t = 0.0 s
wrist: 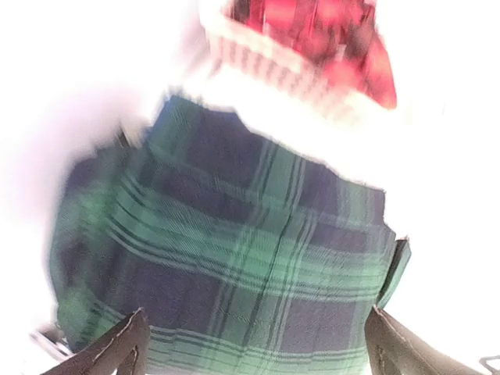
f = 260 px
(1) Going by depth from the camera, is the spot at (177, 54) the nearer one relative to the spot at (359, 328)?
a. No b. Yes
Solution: a
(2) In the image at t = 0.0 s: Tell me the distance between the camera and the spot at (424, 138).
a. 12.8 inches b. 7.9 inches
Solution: a
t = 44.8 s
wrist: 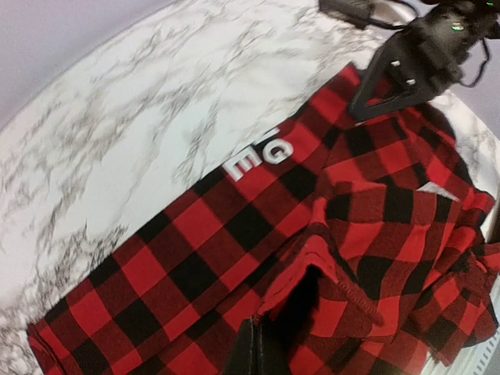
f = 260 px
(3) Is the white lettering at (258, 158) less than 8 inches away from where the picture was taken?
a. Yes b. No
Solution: b
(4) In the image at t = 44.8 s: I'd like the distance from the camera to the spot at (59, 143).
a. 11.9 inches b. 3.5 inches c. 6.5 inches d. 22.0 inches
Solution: a
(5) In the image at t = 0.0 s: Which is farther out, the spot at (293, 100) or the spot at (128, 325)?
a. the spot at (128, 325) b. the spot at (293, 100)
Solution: b
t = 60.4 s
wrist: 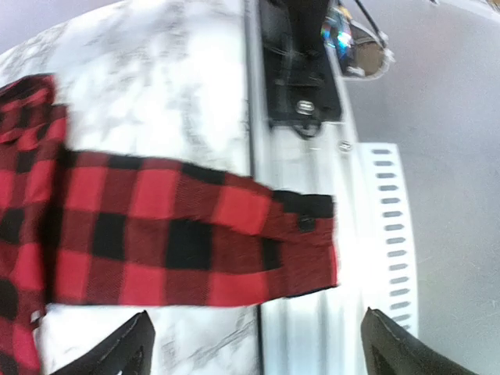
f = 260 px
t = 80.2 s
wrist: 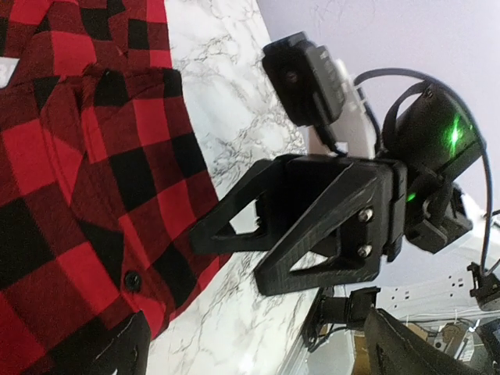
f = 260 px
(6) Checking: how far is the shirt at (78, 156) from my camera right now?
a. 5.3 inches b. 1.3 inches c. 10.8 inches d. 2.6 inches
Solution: a
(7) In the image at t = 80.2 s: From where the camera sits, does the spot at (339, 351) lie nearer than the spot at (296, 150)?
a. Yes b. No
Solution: b
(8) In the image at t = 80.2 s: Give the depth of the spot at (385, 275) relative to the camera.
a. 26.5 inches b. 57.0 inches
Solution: a
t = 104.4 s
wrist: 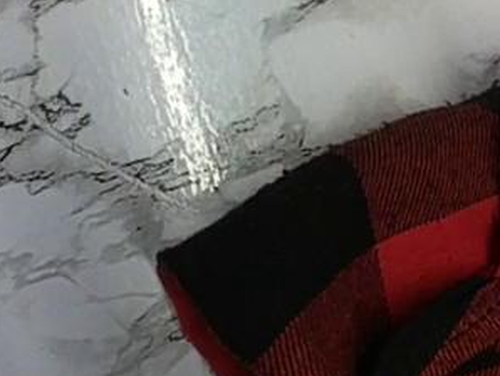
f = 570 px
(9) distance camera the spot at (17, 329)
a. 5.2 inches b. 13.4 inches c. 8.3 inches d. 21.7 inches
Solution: a
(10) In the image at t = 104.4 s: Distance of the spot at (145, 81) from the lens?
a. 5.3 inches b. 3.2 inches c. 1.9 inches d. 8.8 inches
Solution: a
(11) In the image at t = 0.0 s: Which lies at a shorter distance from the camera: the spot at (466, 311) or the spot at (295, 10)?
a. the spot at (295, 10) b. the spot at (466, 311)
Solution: a
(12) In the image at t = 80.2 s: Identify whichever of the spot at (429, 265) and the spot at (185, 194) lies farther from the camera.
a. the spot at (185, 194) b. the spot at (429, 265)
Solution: b
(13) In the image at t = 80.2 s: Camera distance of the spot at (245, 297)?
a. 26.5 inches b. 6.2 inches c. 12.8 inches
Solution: c
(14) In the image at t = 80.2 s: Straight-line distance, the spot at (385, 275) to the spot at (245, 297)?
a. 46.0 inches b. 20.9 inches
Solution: b
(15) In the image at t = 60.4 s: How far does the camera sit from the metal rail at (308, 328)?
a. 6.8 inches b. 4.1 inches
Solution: a
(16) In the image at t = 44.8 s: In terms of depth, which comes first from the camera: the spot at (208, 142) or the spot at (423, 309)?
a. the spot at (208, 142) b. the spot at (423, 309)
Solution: b
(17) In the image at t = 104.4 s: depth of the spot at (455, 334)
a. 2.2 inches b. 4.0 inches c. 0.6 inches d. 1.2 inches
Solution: b
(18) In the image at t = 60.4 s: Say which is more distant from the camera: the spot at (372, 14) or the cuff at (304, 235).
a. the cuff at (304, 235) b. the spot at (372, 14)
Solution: b
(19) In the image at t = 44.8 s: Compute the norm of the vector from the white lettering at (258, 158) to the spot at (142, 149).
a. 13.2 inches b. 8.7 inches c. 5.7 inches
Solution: c
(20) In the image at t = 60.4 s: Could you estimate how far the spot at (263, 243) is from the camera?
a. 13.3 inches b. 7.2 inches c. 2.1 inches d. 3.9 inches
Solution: b
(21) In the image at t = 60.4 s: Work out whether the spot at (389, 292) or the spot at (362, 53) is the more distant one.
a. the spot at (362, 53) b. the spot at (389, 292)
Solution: a
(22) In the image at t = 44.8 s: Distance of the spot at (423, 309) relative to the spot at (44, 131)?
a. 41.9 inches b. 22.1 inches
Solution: b
